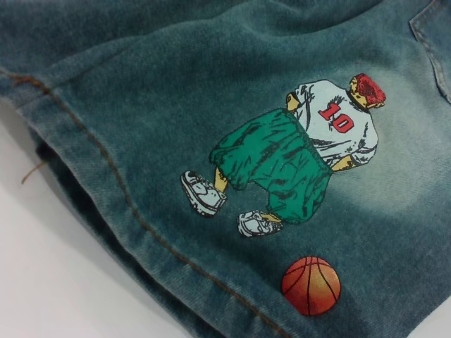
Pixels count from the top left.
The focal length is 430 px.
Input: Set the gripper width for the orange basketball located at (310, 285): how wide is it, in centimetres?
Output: Best guess: 2.7 cm.
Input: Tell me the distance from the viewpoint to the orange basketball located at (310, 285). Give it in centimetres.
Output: The depth is 20.1 cm.
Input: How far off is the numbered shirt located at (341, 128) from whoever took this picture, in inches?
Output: Approximately 9.8 in.
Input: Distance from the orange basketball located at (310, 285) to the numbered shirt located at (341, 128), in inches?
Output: I get 3.7 in.
